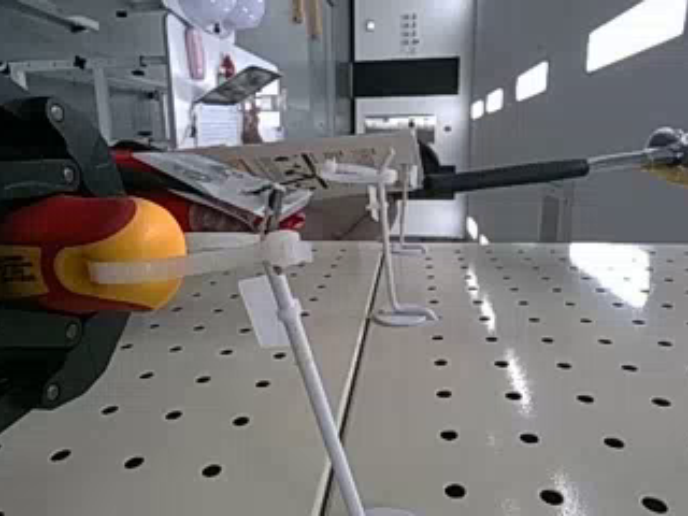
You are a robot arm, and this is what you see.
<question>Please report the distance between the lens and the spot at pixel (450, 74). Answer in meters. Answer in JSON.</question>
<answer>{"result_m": 4.543}</answer>
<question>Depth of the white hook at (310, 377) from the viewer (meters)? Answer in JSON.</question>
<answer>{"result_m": 0.115}</answer>
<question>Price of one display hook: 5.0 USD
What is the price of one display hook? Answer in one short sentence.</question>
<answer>One display hook costs 5.0 USD.</answer>
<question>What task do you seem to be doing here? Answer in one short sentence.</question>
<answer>I seem to be hanging a tool on a store display hook, or taking it off one.</answer>
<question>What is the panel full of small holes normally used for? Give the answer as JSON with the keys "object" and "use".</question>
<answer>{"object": "perforated panel", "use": "holding hooks so that items can be hung up for display or storage"}</answer>
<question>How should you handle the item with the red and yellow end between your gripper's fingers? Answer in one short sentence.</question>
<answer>Keep a firm grip on it and move it slowly so it doesn't snag on the metal rod.</answer>
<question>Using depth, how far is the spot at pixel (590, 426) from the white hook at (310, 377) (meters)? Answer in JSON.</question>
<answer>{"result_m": 0.121}</answer>
